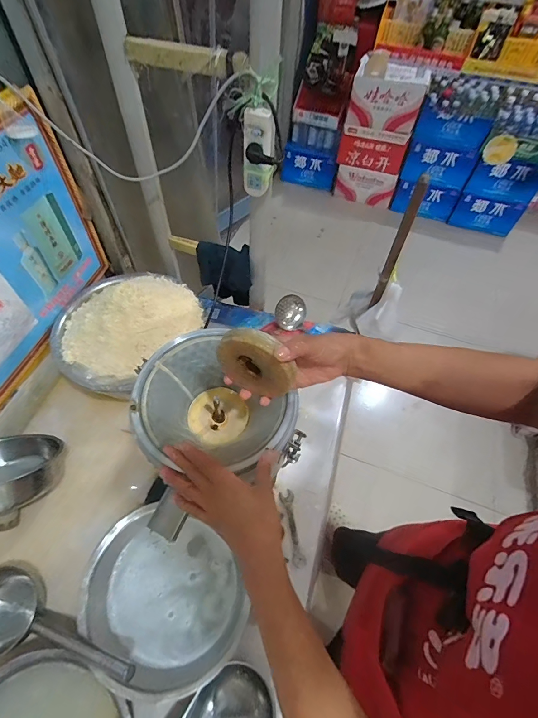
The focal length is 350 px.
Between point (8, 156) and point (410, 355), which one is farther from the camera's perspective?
point (8, 156)

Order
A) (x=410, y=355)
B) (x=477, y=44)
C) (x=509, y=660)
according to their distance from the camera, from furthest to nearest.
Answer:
(x=477, y=44)
(x=410, y=355)
(x=509, y=660)

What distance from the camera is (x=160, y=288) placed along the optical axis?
97.0cm

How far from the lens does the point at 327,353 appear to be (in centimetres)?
41.7

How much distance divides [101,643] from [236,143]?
3.305 ft

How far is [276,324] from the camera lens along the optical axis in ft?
3.625

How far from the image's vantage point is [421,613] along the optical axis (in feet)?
1.240

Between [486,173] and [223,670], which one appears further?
[486,173]

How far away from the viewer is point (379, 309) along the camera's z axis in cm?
92.0

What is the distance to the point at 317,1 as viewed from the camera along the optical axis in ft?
6.289

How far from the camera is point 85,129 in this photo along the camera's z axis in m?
0.825

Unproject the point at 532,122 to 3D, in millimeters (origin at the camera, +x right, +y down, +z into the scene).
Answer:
(1454, -1310, 1985)

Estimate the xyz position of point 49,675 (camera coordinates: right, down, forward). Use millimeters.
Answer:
(-374, 538, 567)

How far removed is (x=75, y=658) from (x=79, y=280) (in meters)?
0.887

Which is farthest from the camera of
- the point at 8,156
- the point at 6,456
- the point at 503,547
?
the point at 6,456

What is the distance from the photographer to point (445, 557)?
39.5cm

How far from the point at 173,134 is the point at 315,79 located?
1.379 m

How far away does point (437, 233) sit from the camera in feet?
7.573

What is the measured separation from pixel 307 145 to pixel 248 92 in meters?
1.881

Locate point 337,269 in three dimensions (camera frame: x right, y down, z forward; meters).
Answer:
(0.426, -0.566, 2.222)

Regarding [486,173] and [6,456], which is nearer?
[6,456]

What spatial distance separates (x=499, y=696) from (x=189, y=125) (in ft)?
4.611

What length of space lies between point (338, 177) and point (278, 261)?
758 millimetres
